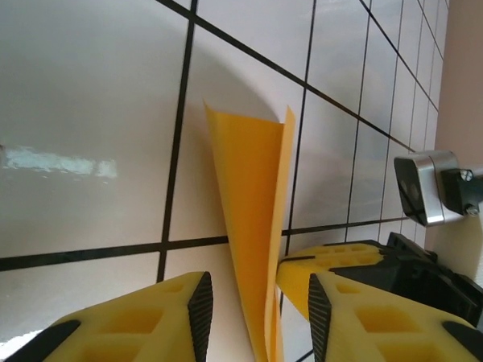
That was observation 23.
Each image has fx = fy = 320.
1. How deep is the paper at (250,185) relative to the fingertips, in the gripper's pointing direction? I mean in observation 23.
Looks like 7.3 cm.
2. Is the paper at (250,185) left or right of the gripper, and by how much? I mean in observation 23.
My estimate is 0.5 cm left.
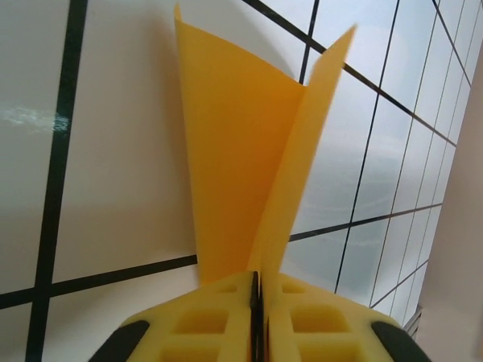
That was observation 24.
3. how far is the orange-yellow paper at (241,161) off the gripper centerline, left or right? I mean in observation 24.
It comes to 0.7 cm left.
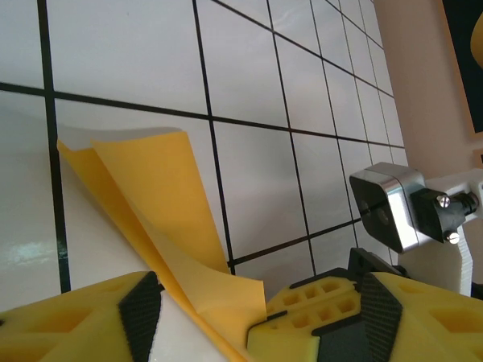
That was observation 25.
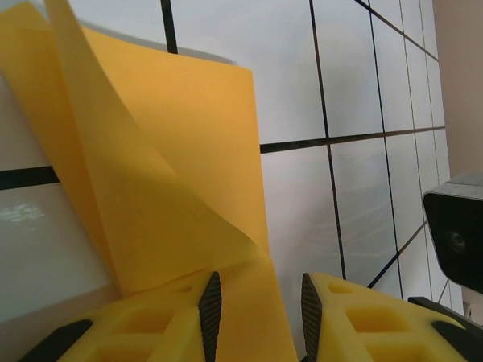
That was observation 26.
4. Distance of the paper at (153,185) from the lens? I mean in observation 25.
Around 17.6 cm.
